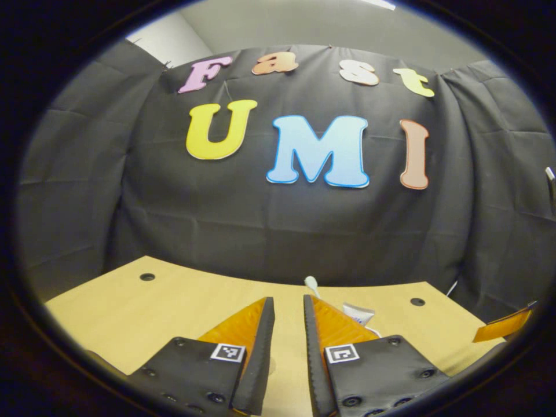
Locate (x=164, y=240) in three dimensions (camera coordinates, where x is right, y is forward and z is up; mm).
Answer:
(-581, 809, -178)

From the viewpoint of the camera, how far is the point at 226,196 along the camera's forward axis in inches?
31.26

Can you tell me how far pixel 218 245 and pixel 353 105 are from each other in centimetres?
97.6

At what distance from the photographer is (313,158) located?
2.445 ft

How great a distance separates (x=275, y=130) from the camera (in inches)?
31.10

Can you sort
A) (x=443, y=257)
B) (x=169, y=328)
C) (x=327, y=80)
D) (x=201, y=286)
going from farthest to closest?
(x=327, y=80), (x=443, y=257), (x=201, y=286), (x=169, y=328)

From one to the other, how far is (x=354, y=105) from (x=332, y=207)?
576 mm

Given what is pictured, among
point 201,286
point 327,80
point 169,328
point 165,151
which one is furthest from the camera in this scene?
point 165,151

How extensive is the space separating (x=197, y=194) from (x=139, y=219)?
43.5 centimetres

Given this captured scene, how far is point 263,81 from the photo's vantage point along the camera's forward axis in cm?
81.0

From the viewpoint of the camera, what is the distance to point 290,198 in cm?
76.4

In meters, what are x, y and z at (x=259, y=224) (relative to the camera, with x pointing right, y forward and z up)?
(-0.077, 0.771, -0.075)

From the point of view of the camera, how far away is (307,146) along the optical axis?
751 millimetres

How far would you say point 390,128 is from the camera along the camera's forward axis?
671mm

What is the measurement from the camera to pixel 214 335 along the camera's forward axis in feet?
0.26

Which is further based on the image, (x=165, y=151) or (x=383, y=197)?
(x=165, y=151)

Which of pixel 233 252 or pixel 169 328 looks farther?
pixel 233 252

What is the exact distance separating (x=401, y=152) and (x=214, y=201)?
879mm

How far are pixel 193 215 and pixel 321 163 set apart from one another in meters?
0.63

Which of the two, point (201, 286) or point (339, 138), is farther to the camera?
point (339, 138)

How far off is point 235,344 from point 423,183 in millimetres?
895

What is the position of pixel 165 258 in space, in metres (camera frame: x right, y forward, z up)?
(-0.585, 0.803, -0.281)

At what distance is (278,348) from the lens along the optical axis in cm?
27.8
